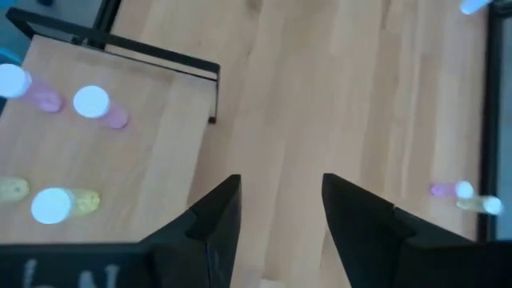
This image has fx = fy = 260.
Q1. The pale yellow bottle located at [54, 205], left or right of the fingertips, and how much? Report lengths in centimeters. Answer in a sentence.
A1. The lateral shift required before the jaws line up with the pale yellow bottle located at [54, 205] is 16.3 centimeters left.

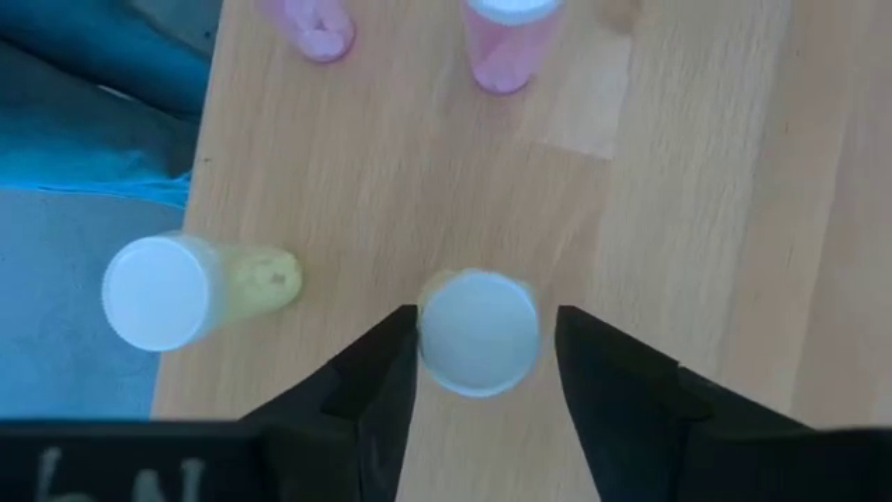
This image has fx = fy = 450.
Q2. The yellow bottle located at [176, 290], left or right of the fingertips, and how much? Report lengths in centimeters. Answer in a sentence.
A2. The lateral shift required before the jaws line up with the yellow bottle located at [176, 290] is 7.0 centimeters left.

